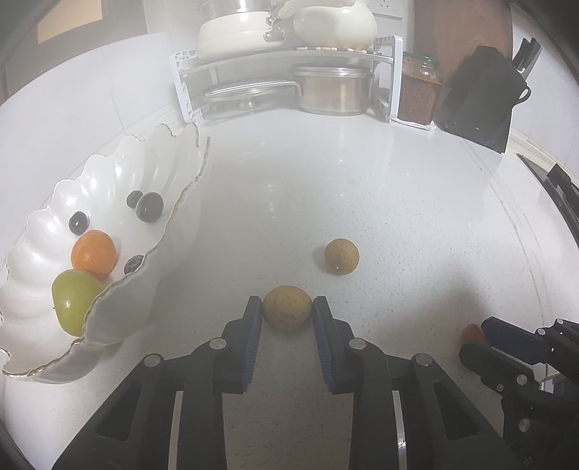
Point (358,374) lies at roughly 6.5 cm from the camera.
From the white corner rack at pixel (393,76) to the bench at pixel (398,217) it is 26.8 cm.
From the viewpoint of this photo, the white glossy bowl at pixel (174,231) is 10.1 cm away.
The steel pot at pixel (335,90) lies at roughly 30.8 cm from the camera.
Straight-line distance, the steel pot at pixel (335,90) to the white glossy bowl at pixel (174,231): 35.9 cm.
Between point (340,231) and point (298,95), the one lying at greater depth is point (298,95).
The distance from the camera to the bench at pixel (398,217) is 17.5 cm.
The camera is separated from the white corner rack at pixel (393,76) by 25.0 cm.
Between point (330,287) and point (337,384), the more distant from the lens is point (330,287).
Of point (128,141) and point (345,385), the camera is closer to point (345,385).
